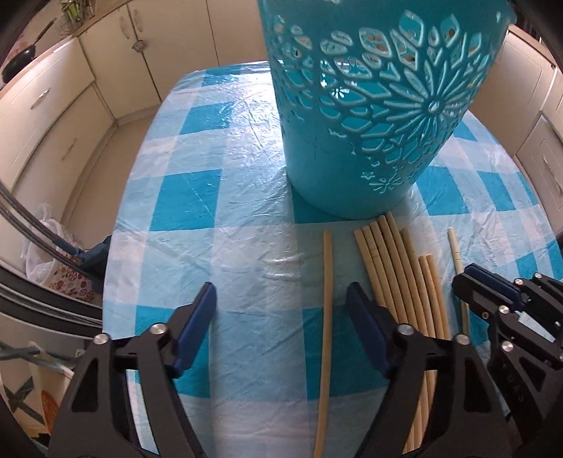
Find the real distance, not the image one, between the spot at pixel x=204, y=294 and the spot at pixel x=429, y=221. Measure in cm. My estimate is 16.6 cm.
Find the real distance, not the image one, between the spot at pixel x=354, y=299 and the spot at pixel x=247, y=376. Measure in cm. My estimate is 7.3 cm.
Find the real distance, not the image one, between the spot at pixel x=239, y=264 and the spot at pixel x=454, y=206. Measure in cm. My estimate is 18.7 cm.
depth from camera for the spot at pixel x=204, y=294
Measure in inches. Its depth is about 4.0 in.
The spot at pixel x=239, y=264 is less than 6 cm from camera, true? no
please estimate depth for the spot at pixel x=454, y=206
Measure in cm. I'd say 14.6 cm.
